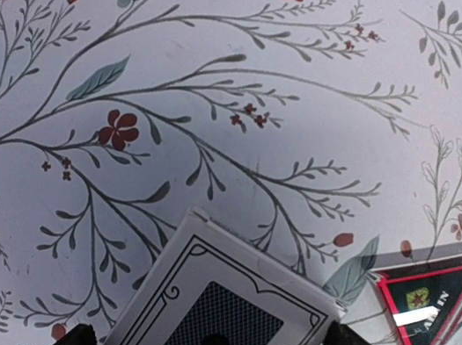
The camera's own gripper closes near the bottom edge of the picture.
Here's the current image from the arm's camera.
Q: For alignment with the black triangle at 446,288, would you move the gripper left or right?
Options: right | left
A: right
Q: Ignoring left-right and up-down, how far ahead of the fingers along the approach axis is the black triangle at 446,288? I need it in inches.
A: 0.4 inches
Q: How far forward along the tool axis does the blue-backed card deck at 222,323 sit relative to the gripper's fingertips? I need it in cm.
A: 0.8 centimetres
